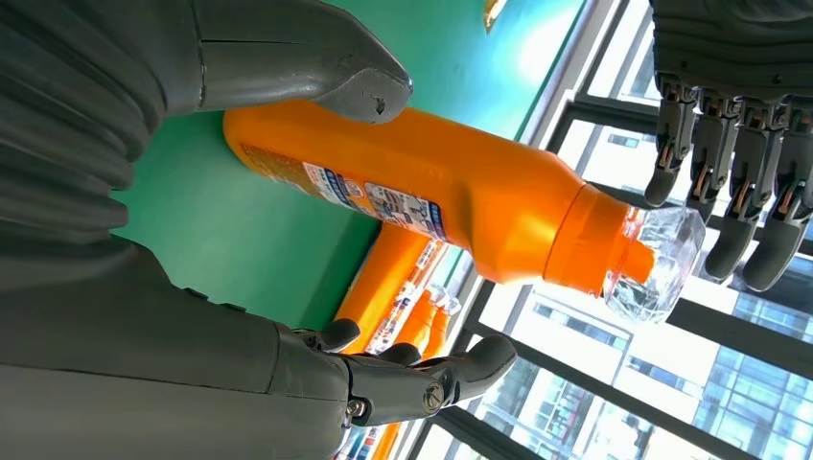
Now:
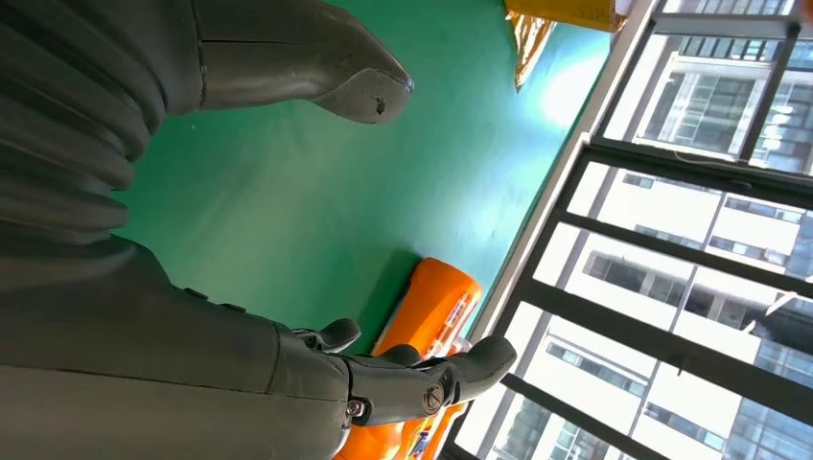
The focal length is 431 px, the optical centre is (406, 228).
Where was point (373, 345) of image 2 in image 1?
[346, 290]
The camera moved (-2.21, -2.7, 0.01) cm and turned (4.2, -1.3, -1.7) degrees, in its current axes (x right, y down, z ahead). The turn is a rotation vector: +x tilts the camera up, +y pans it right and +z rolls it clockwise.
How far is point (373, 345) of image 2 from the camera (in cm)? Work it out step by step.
Match in image 1: (346, 290)
Lens distortion: small
Without the rotation = (346, 290) rotated by (-4.2, 1.3, 1.7) degrees = (353, 321)
Parallax in y = 321 - 345 = -24 px
Pixels from centre = 321 - 228 = 93 px
Depth = (focal length × move down - pixels from centre × move ahead) / parallax = (431 × (-2.7) - 93 × 0.01) / (-24) = (-1163.7 - 0.93) / (-24) = -1164.63 / (-24) = 48.5 cm
